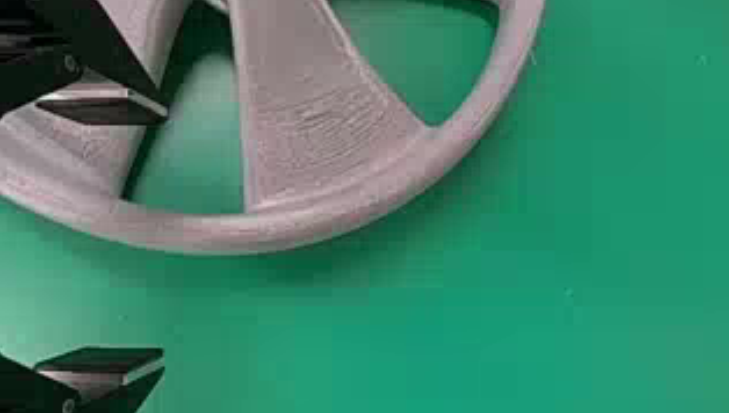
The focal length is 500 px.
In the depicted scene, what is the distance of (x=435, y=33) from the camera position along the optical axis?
0.303m

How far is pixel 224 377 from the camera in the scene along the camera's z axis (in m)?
0.260

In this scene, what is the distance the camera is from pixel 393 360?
26.8cm

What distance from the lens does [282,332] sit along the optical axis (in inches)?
10.43

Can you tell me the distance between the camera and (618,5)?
30.9cm

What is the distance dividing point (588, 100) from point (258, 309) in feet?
0.744

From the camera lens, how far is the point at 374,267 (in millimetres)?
275

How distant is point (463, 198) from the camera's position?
0.935 feet

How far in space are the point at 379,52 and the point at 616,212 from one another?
6.67 inches

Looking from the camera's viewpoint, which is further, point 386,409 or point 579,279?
point 579,279

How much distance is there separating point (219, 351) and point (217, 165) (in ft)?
0.331

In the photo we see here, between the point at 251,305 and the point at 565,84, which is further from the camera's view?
the point at 565,84

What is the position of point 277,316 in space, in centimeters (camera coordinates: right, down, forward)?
(-4.6, 5.9, 26.6)

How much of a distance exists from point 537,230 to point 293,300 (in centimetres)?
14.4

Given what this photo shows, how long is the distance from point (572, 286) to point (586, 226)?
37 millimetres

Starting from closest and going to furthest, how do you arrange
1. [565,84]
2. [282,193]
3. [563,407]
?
[282,193], [563,407], [565,84]

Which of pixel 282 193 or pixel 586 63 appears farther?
pixel 586 63

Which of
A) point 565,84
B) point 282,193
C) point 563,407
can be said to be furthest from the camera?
point 565,84

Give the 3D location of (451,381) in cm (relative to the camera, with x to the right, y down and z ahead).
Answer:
(4.8, 9.7, 26.9)

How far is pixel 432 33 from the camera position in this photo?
30.3cm

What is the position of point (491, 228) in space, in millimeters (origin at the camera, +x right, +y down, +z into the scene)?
(72, 13, 284)

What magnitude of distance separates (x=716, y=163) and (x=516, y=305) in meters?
0.160

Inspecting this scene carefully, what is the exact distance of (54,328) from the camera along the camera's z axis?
25.5 centimetres
